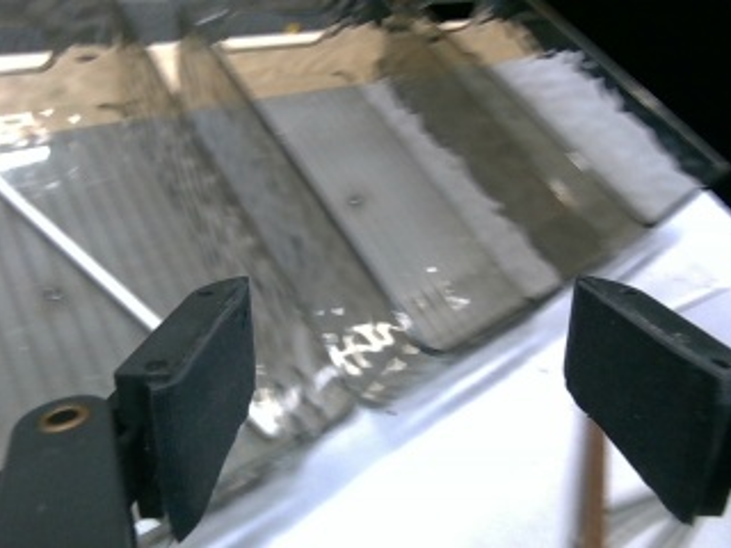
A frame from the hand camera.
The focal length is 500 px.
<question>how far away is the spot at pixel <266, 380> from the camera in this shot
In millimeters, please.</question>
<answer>About 249 mm.</answer>
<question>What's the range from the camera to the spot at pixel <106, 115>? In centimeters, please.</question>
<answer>About 31.0 cm.</answer>
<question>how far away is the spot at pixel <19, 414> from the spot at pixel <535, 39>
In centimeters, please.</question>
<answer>About 49.3 cm.</answer>
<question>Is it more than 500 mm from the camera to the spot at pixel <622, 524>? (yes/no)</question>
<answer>No.</answer>
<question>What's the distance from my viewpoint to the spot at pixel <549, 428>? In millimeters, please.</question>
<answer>About 295 mm.</answer>
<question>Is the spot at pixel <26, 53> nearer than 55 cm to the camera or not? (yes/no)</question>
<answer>Yes.</answer>
